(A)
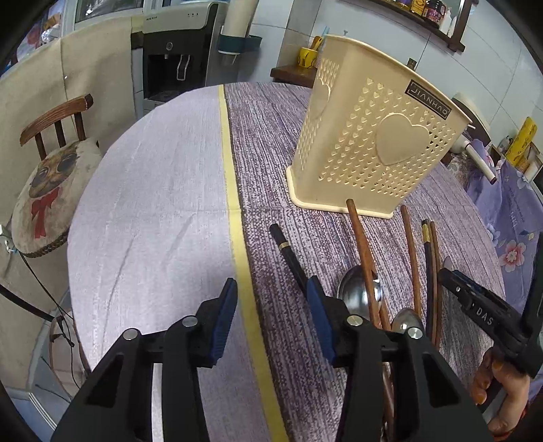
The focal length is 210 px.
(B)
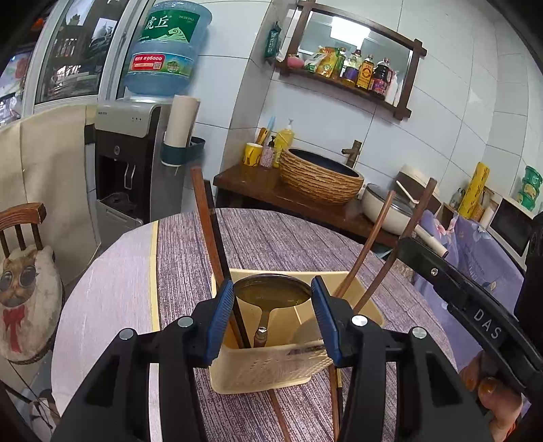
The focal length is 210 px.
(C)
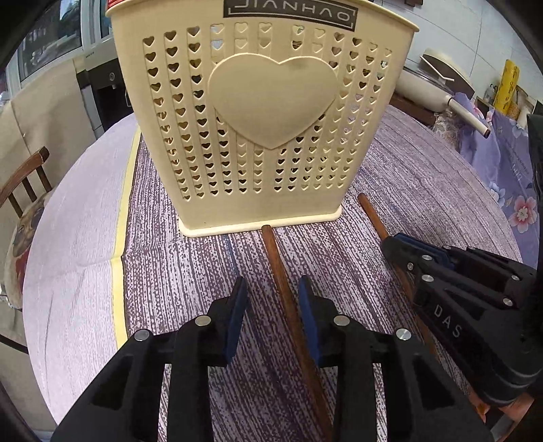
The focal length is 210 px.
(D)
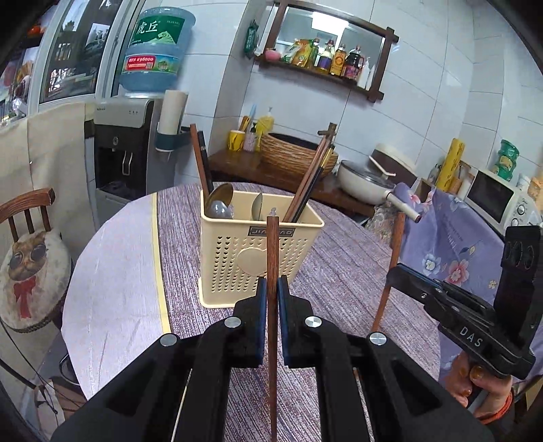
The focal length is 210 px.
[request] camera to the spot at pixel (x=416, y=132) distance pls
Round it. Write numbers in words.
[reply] One hundred centimetres.
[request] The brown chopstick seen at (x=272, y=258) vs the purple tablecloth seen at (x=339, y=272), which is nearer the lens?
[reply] The brown chopstick.
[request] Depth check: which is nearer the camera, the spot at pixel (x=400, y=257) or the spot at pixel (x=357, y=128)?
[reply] The spot at pixel (x=400, y=257).
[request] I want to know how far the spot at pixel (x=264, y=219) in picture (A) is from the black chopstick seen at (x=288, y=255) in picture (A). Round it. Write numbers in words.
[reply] Four centimetres.
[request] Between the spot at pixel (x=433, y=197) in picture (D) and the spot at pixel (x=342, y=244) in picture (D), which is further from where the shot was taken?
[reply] The spot at pixel (x=433, y=197) in picture (D).
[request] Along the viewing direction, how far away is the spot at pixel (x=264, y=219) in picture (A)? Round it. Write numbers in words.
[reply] Eighteen centimetres.
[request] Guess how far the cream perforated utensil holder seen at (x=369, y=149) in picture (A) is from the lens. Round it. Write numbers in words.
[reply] Fourteen centimetres.
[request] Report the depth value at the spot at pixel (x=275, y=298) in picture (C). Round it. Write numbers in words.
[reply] Thirteen centimetres.
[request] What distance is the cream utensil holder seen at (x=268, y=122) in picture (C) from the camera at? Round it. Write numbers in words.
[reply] Nine centimetres.
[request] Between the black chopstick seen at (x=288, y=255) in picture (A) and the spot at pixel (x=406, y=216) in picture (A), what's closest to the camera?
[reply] The black chopstick seen at (x=288, y=255) in picture (A).
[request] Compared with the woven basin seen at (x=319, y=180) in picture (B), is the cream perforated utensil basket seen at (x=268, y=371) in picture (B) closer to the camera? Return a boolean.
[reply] True
